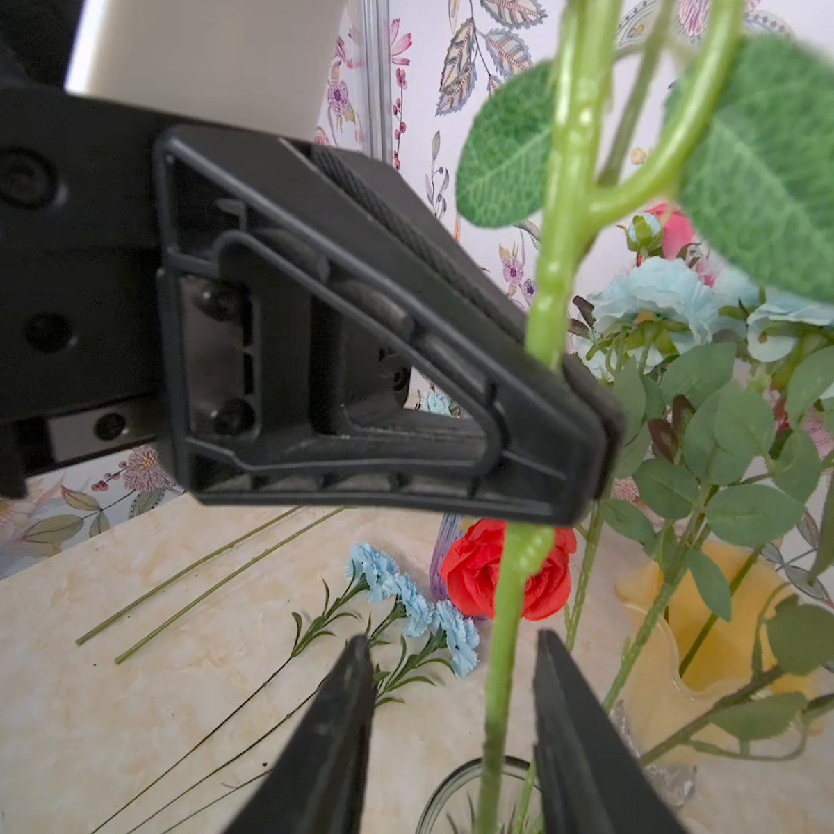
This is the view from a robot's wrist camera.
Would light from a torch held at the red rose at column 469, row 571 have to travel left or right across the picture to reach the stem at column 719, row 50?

Right.

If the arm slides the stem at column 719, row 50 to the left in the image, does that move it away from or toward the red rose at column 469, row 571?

Toward.

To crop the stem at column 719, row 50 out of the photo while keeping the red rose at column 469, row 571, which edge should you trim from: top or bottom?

Top.

